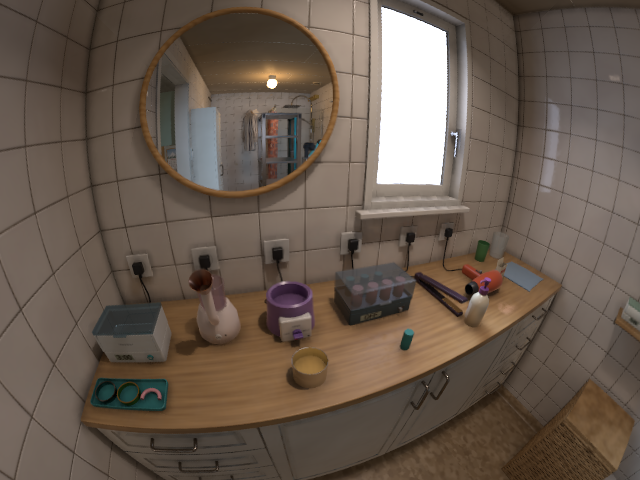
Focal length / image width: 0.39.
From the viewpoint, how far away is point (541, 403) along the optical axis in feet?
2.77

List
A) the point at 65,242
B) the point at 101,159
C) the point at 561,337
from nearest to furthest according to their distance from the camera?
1. the point at 65,242
2. the point at 101,159
3. the point at 561,337

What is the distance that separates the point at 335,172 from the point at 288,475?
1.16 metres

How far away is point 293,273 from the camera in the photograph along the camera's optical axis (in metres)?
0.89

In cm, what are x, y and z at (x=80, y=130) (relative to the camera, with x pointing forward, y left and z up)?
(44.4, 69.9, 32.0)

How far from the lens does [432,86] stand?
0.84m

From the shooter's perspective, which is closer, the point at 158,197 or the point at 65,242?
the point at 65,242

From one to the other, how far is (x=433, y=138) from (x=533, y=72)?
820 millimetres

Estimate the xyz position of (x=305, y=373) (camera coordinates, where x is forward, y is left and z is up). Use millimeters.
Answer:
(514, 33, -302)

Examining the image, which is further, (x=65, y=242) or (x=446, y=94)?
(x=446, y=94)

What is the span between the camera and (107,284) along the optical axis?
0.61 metres

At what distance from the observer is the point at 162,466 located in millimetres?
457

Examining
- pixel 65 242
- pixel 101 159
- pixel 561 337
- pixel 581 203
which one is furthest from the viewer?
pixel 561 337

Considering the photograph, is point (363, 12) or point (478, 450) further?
point (478, 450)

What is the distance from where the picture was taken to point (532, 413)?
88.5 cm

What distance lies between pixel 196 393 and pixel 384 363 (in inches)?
18.34

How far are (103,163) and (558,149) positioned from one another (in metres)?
1.87

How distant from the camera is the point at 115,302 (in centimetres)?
64.7

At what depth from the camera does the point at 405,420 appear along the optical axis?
2.349 ft

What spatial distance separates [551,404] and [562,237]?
975 mm

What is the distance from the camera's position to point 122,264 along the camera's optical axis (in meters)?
0.67

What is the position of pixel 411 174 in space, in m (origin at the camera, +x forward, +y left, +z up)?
(0.970, -0.379, 0.271)

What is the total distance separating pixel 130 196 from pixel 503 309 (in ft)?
4.35
